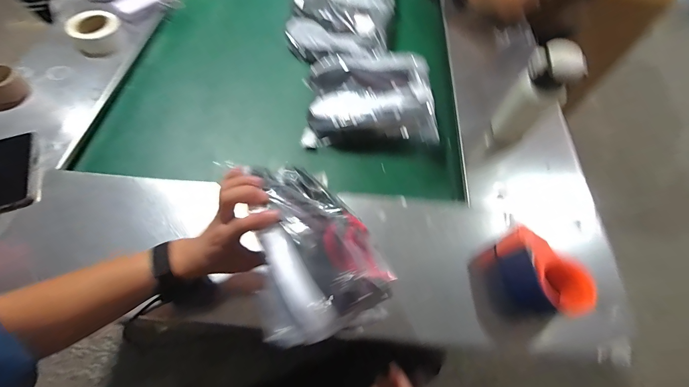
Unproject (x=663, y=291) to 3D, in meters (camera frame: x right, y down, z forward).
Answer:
(1.572, 0.485, 1.492)

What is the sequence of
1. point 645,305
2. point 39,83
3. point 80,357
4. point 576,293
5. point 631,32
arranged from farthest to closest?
point 645,305
point 631,32
point 80,357
point 39,83
point 576,293

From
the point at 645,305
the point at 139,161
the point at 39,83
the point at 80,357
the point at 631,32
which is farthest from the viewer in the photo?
the point at 645,305

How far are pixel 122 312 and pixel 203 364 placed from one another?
0.772 meters

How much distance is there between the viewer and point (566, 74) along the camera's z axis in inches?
19.98

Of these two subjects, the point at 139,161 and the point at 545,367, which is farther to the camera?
the point at 545,367

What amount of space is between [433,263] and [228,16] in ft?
3.009

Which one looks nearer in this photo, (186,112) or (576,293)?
(576,293)

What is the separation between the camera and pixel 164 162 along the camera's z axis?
2.108 feet

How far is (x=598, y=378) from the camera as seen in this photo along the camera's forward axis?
1.256 metres

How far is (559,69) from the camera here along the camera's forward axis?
50.6cm

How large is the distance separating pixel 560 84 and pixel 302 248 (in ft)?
1.721

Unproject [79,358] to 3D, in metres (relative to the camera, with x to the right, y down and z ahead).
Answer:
(-0.934, 0.583, 1.066)

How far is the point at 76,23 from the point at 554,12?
128.1cm

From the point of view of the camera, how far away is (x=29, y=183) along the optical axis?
0.568m

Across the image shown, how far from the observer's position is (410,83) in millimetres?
637

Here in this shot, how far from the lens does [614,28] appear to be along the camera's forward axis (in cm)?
128.3

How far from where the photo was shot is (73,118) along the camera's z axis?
651 mm

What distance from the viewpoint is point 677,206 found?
1.830 metres

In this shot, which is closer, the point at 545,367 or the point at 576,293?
the point at 576,293

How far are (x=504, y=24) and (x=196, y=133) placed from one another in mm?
890

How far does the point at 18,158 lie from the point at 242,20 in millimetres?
635

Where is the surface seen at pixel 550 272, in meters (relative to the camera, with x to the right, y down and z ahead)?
(0.321, 0.124, 0.472)
